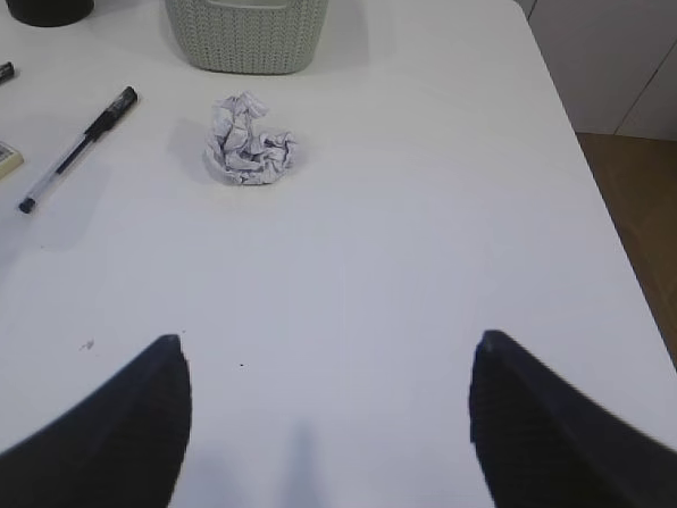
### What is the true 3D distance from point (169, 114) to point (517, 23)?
Estimated: 413mm.

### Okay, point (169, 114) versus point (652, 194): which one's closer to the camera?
The closer one is point (169, 114).

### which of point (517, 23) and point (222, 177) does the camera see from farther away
Point (517, 23) is further.

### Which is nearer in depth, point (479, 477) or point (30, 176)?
Point (479, 477).

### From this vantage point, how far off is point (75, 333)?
Estimated at 351mm.

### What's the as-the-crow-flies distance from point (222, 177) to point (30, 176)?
Roughly 142mm.

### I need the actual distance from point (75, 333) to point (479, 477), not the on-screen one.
roughly 258mm

